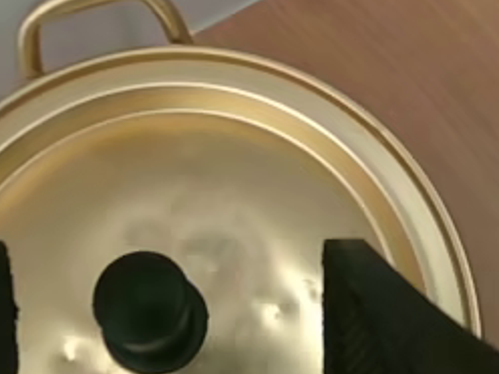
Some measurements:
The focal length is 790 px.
Looking at the picture, what's the actual width of the black knob? A rough figure will do. -> 1 in
how far is it the black knob at (x=149, y=312) to the lid at (x=218, y=179)
A rough figure will do. -> 2 in
